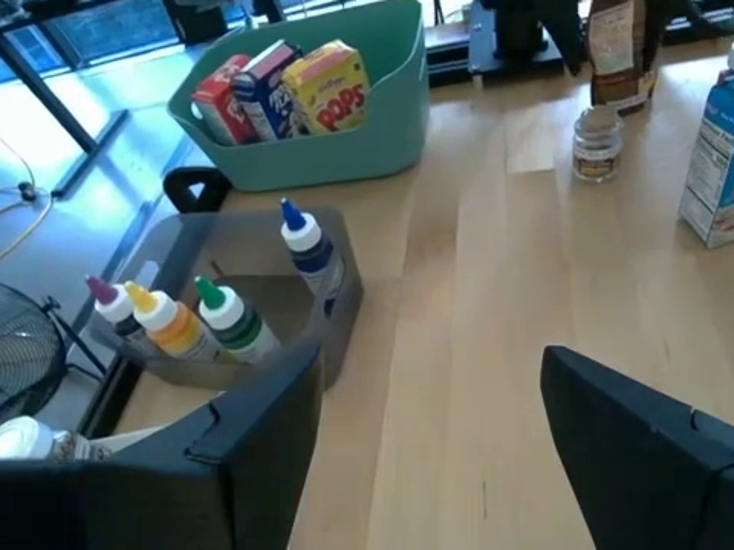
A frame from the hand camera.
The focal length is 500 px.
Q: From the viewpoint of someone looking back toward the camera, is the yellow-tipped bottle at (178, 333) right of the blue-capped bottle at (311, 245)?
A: yes
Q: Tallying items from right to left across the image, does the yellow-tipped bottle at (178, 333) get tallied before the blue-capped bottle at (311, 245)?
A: no
